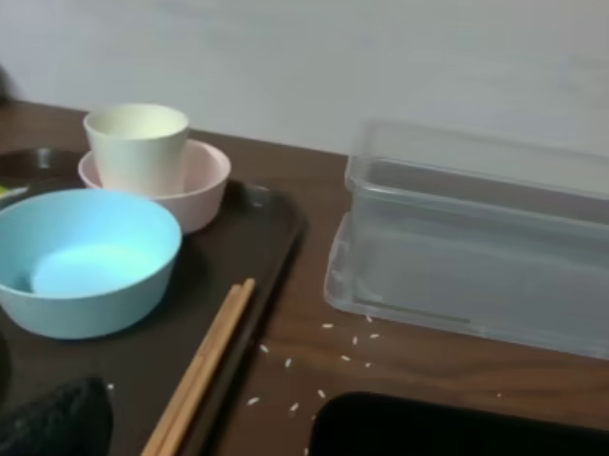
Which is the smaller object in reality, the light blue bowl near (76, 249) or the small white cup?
The small white cup.
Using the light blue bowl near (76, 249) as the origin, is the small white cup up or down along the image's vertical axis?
Up.
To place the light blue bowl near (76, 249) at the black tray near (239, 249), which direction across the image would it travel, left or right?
Right.
